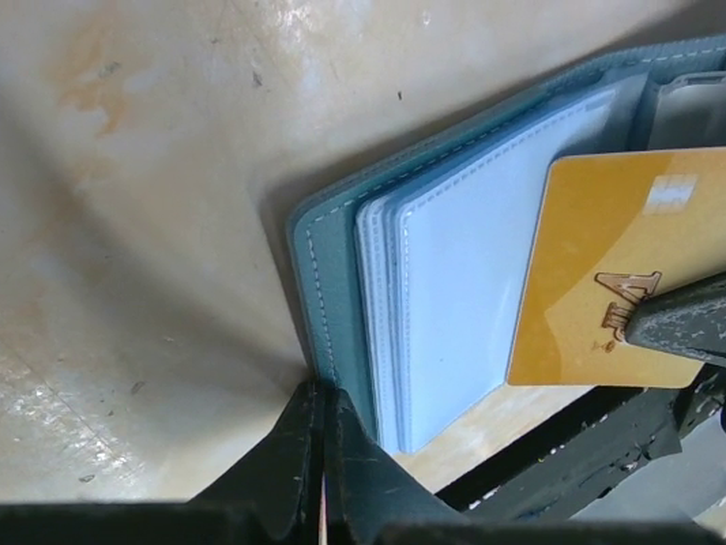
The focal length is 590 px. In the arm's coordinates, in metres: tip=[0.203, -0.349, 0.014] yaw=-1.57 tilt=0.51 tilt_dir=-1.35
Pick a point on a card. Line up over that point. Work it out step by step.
Card: pixel (606, 232)
Going straight down, the gripper lands at: (315, 394)
Gap right in the image ≈ 0.067 m
Gap up in the image ≈ 0.039 m
Image right, in the arm's axes = (cos(yaw), sin(yaw)) = (cos(-1.57), sin(-1.57)) = (0.001, -1.000)
Image up, in the arm's axes = (-sin(yaw), cos(yaw)) = (1.000, 0.001)
Move = gap right * image right + gap up * image up = 0.067 * (0.001, -1.000) + 0.039 * (1.000, 0.001) = (0.039, -0.067) m
Goal = tip + move = (0.203, -0.349) + (0.039, -0.067) = (0.242, -0.416) m
Distance to move = sqrt(0.039^2 + (-0.067)^2) = 0.078 m
Lined up already (within 0.02 m)? 0.078 >= 0.02, so no
